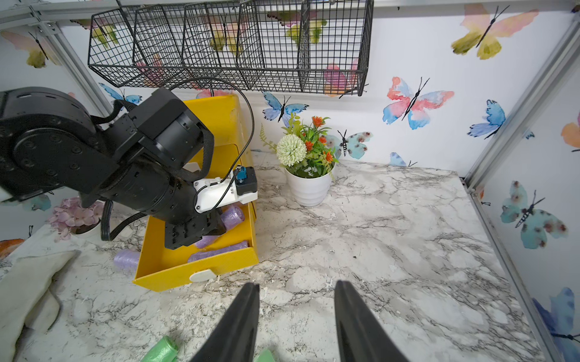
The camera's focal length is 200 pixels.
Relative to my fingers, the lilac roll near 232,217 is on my left.
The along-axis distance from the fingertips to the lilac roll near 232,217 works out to 201 millimetres.
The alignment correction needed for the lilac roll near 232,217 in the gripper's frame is 97 millimetres left and 106 millimetres down.
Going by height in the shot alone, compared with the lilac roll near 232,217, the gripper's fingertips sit lower.
